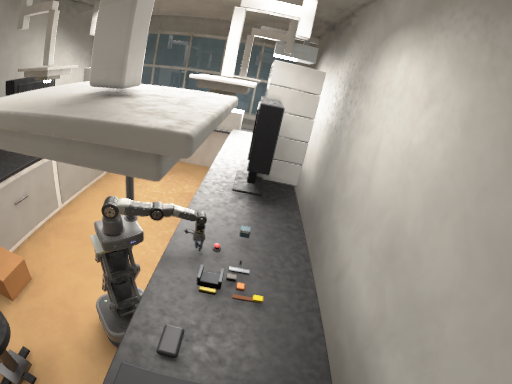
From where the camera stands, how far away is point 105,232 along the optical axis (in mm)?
1368

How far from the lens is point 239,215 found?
2.194m

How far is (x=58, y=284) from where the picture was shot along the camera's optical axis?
6.485 ft

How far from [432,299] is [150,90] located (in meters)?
1.392

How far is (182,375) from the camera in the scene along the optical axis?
899 mm

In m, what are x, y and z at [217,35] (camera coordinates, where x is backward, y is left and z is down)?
(-5.289, 0.885, -3.597)

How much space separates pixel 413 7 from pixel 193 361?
258.5 centimetres

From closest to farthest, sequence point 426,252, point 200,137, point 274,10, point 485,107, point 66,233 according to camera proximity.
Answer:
1. point 200,137
2. point 485,107
3. point 426,252
4. point 274,10
5. point 66,233

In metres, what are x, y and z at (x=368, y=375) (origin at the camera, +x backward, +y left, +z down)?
(-1.238, -0.688, 1.122)

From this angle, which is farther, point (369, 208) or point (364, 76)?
point (364, 76)

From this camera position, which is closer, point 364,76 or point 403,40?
point 403,40

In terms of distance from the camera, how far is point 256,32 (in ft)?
11.279

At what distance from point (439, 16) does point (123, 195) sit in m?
4.280

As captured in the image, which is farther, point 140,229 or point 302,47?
point 302,47

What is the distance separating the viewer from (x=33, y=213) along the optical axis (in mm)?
2408

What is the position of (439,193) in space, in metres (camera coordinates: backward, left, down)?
(-1.092, -0.912, 0.007)

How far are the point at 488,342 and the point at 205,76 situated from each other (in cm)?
241.8

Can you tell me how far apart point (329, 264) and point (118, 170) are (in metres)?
2.352

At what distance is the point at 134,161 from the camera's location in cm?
38.1

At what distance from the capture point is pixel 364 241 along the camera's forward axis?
1822 millimetres

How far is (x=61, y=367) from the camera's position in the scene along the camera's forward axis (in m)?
1.299

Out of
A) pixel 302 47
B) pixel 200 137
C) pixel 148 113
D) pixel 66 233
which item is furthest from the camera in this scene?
pixel 302 47

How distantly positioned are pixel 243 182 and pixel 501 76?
240.7 centimetres
